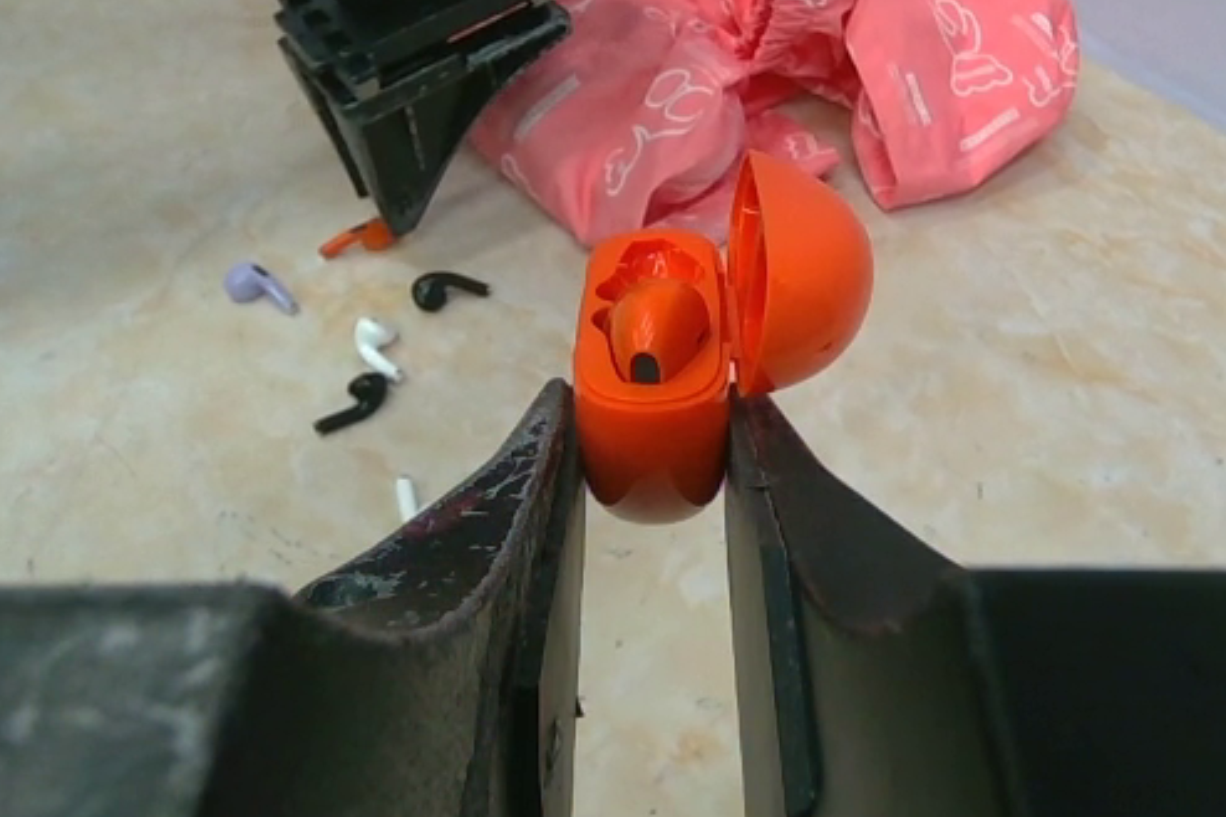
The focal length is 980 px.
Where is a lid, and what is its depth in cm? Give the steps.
Position in the image: (797, 239)
Endpoints: (728, 273), (872, 273)
Size in the image = 872 - 728 = 144 px
Physical size ≈ 1.9 cm
Depth = focal length × physical size / size in the image = 980 × 1.9 / 144 = 12.9 cm
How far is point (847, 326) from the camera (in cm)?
12.3
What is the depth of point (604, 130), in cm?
45.1
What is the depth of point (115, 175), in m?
0.458
